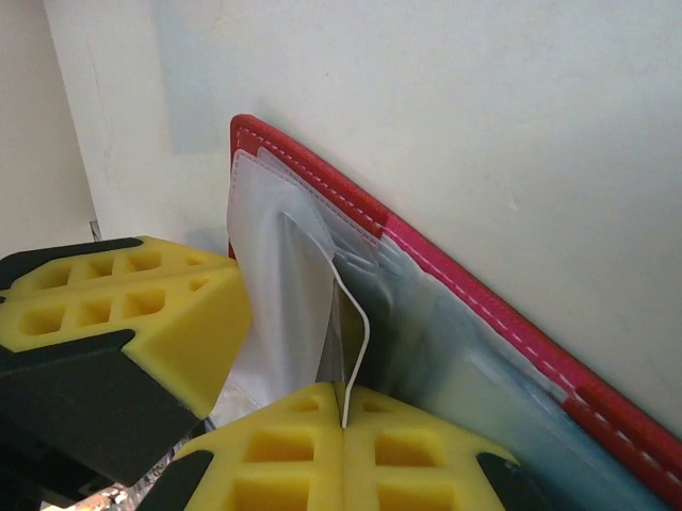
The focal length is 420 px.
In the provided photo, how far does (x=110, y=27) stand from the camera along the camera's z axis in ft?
0.758

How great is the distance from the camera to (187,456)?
0.205ft

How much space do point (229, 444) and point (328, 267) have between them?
43mm

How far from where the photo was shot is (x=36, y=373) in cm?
9.2

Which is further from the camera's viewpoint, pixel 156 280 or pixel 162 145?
pixel 162 145

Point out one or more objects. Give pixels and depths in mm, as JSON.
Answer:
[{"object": "credit card", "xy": [356, 330], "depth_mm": 90}]

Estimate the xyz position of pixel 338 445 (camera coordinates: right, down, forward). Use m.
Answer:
(0.000, 0.030, 0.066)

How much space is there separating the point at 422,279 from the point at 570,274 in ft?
0.083

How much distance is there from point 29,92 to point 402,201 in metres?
0.572

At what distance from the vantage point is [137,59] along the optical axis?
0.662 ft

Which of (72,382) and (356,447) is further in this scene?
(72,382)

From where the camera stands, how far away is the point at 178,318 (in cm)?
10.6

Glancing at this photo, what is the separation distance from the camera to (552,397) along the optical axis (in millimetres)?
60

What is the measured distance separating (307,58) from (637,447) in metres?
0.091

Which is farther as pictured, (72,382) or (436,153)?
(72,382)

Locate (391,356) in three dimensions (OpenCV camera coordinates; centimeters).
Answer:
(1.1, 2.1, 8.7)

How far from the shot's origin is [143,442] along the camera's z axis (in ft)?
0.373

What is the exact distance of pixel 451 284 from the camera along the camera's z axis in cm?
7.1
